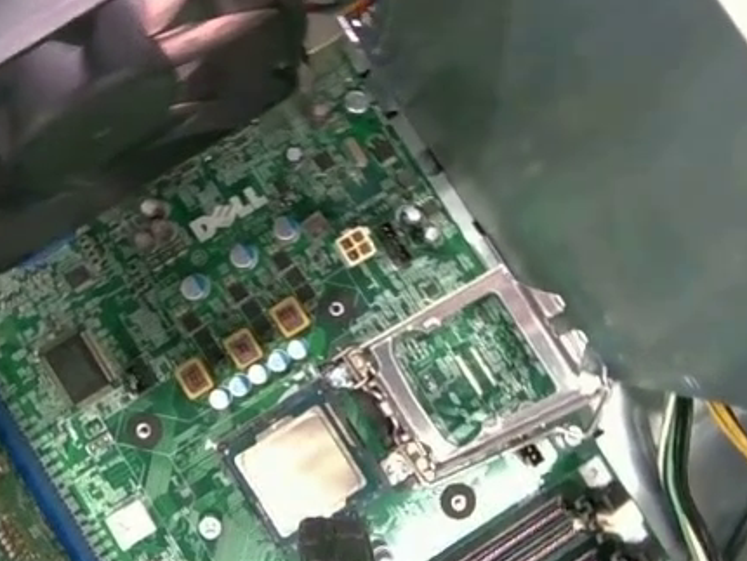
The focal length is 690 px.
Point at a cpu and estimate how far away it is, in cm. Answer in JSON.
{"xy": [299, 462], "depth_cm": 22.1}
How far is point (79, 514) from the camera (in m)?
0.224
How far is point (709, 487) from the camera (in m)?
0.236
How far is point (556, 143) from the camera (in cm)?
15.7
